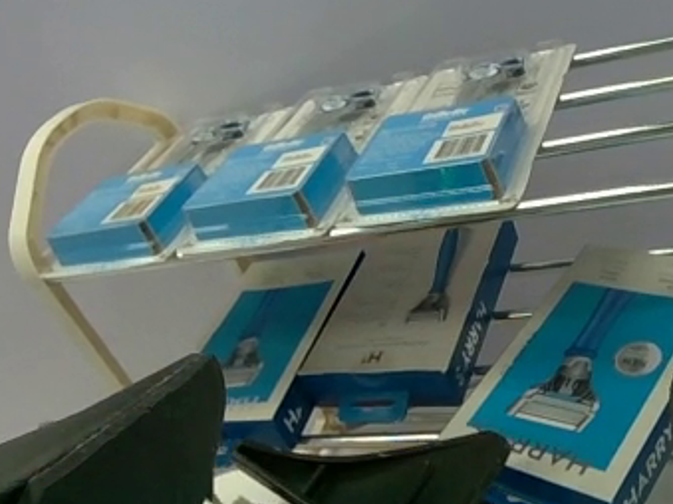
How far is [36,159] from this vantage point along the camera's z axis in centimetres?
52.3

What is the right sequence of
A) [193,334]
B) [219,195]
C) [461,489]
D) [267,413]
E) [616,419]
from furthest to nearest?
[193,334], [267,413], [219,195], [616,419], [461,489]

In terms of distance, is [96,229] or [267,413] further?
[267,413]

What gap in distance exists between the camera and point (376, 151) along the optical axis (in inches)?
16.52

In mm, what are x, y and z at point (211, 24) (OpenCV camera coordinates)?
(-94, -174, 620)

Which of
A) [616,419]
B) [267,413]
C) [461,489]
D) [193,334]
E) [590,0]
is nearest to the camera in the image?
[461,489]

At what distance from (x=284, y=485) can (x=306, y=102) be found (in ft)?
0.98

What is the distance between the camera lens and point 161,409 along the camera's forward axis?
0.407 ft

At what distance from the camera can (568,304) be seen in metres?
0.49

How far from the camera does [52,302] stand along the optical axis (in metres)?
0.52

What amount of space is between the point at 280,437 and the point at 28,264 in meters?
0.19

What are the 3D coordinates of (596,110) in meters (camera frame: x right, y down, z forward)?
(0.226, -0.124, 0.657)

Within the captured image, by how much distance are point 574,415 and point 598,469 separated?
1.57 inches

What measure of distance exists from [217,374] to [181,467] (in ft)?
0.08

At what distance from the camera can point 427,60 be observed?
0.63 metres

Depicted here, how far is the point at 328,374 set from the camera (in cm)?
53.3

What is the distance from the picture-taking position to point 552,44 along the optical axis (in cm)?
49.2

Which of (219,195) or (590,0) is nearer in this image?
(219,195)

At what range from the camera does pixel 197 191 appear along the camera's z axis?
1.534 feet

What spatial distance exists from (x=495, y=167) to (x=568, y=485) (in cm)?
16.3

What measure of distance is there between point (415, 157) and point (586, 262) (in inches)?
7.34

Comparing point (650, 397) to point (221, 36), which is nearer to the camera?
point (650, 397)

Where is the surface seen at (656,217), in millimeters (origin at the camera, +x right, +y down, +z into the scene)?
(307, -34, 719)
